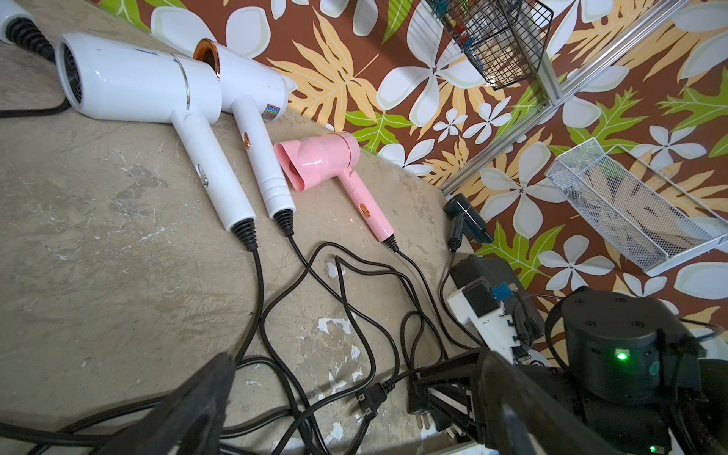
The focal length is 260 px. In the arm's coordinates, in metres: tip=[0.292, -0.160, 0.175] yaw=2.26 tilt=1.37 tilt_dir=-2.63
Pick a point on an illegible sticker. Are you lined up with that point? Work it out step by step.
Illegible sticker: pixel (271, 111)
Going straight down, the gripper lands at: (215, 442)
Offset right in the picture ≈ -0.079 m, after correcting for the viewing angle (in raw pixels, the point is right of the landing spot)
Offset up in the picture ≈ 0.357 m
Picture right, in the arm's axes = (cos(yaw), sin(yaw)) = (cos(2.26), sin(2.26)) = (-0.636, 0.772)
Picture up, in the arm's axes = (-sin(yaw), cos(yaw)) = (-0.772, -0.636)
Move = offset right * picture right + offset up * picture up = -0.079 * (-0.636, 0.772) + 0.357 * (-0.772, -0.636) = (-0.225, -0.288) m
Goal = tip + move = (0.292, -0.160) + (-0.225, -0.288) = (0.067, -0.448) m
Length of the move = sqrt((-0.225)^2 + (-0.288)^2) = 0.365 m
Lined up (within 0.02 m)? 0.365 >= 0.02, so no
